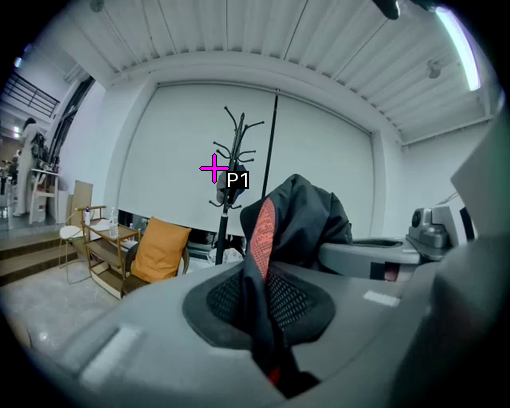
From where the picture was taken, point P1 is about 114.7 centimeters away.
